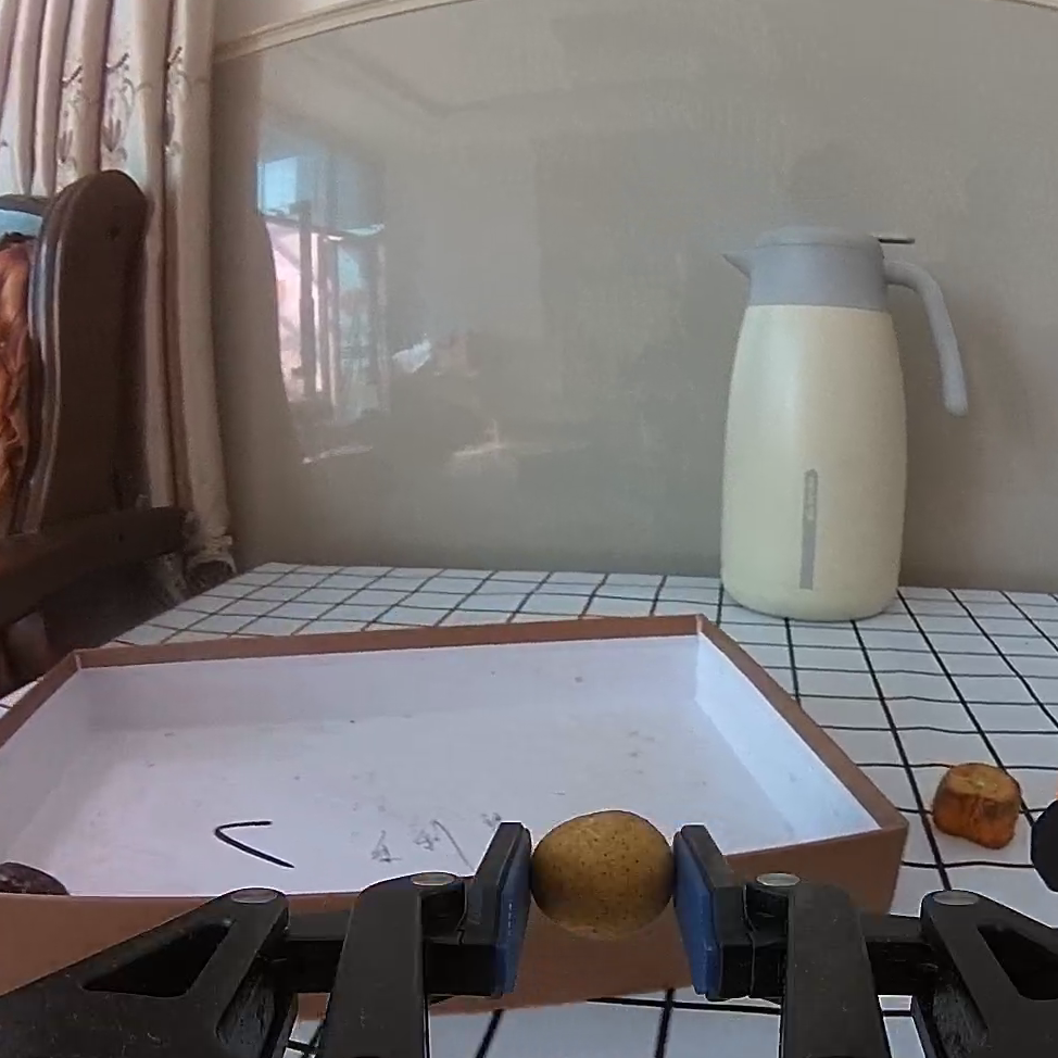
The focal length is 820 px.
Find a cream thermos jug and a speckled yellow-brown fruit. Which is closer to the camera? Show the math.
Cream thermos jug: pixel (811, 529), depth: about 52.1 cm
Speckled yellow-brown fruit: pixel (606, 867), depth: about 13.6 cm
Depths: 13.6 < 52.1
Closer: speckled yellow-brown fruit
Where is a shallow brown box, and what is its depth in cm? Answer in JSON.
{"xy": [317, 769], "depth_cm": 34.3}
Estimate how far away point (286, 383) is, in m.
0.705
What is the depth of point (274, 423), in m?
0.719
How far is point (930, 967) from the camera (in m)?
0.087
